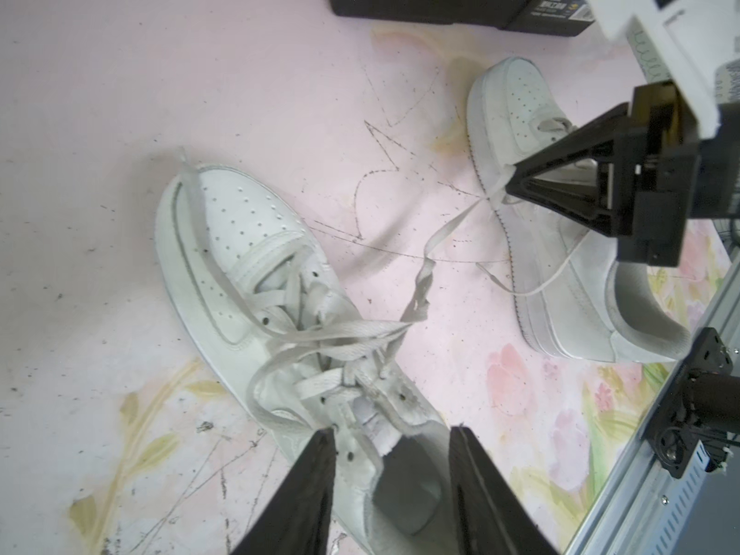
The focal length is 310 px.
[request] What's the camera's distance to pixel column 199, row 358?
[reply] 22.4 cm
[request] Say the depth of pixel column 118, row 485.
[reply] 20.6 cm
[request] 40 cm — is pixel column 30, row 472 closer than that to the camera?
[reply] yes
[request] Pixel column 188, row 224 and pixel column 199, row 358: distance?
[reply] 9.1 cm
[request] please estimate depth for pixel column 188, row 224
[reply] 18.2 cm
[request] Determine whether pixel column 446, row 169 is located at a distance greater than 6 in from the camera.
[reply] yes
